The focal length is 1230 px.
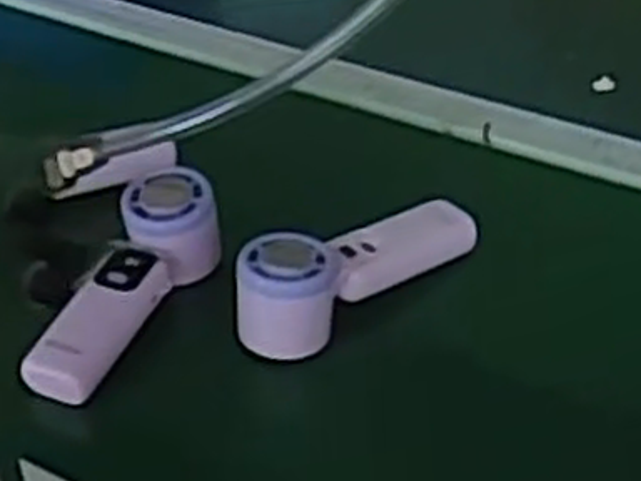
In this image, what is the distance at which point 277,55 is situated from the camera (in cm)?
101.1

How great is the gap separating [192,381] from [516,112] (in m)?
0.340

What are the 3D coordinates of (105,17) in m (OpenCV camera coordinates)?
(-0.185, -0.192, 1.067)

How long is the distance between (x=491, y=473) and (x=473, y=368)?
7.9 cm

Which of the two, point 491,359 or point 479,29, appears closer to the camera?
point 491,359

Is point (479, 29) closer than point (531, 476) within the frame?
No

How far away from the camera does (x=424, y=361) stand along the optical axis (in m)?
0.937

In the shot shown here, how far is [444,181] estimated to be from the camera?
917mm

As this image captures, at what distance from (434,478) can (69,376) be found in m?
0.353

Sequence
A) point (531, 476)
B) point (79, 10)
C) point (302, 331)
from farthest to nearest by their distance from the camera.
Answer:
point (79, 10), point (531, 476), point (302, 331)

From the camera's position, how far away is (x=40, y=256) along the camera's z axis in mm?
394

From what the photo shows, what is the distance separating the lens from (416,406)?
3.098 feet

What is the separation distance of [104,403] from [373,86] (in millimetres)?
362

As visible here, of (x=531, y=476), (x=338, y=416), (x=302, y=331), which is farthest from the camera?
(x=338, y=416)

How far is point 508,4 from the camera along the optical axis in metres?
1.047

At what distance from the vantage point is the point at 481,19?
1022 mm

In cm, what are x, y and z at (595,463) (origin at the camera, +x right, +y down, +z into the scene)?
(19.1, 15.5, 84.5)

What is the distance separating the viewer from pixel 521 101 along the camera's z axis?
3.025ft

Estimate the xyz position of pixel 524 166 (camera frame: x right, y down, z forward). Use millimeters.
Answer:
(146, -53, 876)

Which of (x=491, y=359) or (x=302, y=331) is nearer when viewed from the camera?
(x=302, y=331)

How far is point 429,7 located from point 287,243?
403 mm

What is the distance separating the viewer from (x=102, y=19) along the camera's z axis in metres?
1.068

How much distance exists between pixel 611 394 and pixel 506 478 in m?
0.108
